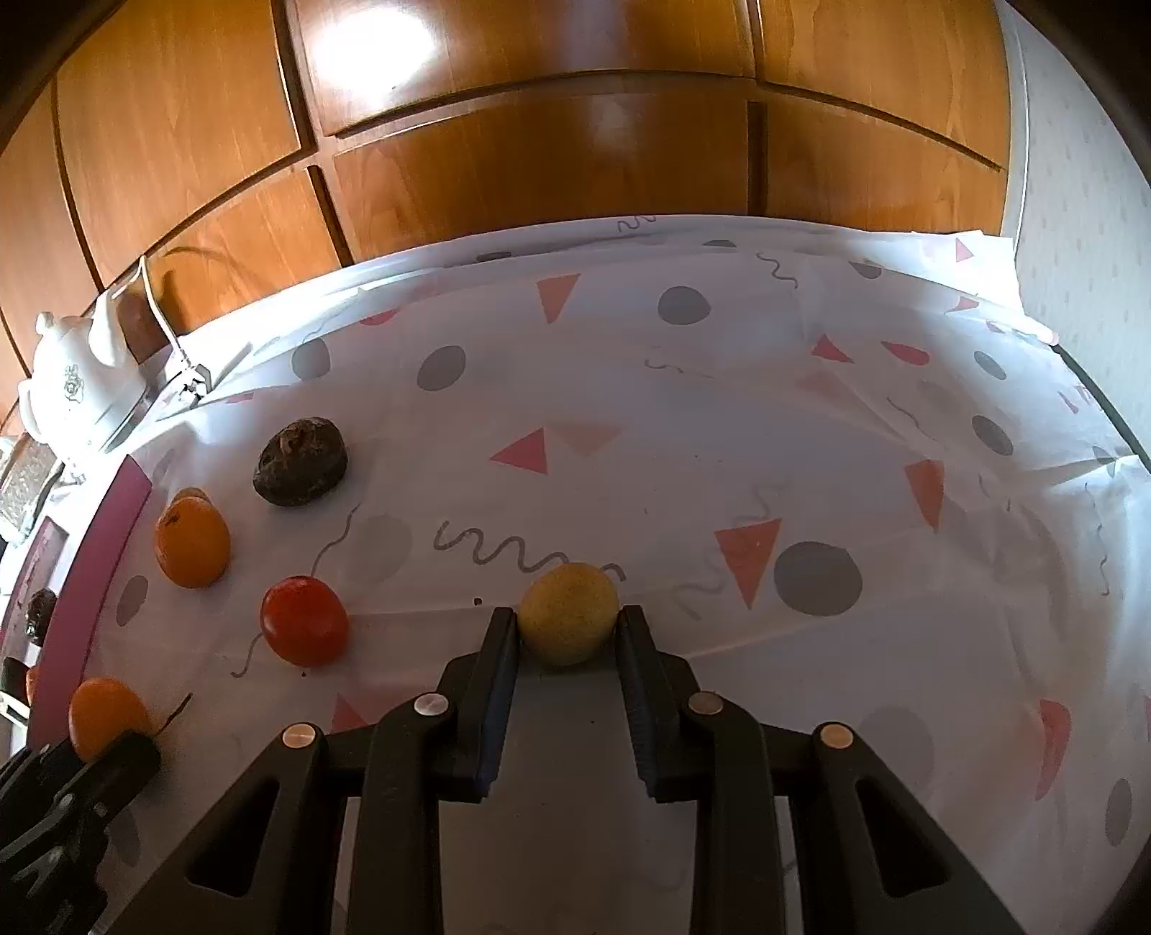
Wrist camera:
**If a strip of tape covers one side edge of the picture far enough to hide the small yellow round fruit located at x=569, y=613 but not the dark fruit located at x=301, y=462, which edge is it on: right or left?
A) right B) left**
A

**If a box is put right beside the small yellow round fruit located at x=569, y=613 on its left-hand side in the picture, is it horizontally closer to the dark fruit located at x=301, y=462 than the small yellow round fruit located at x=569, y=613 is?
A) no B) yes**
B

**In 'the tomato located at x=304, y=621 is ___ the camera than the dark fruit located at x=301, y=462', which phrase, closer to or farther from, would make the sentence right?
A) closer to B) farther from**
A

**Which edge of the photo, right or left, is the tomato located at x=304, y=621 farther from?
A) right B) left**
A

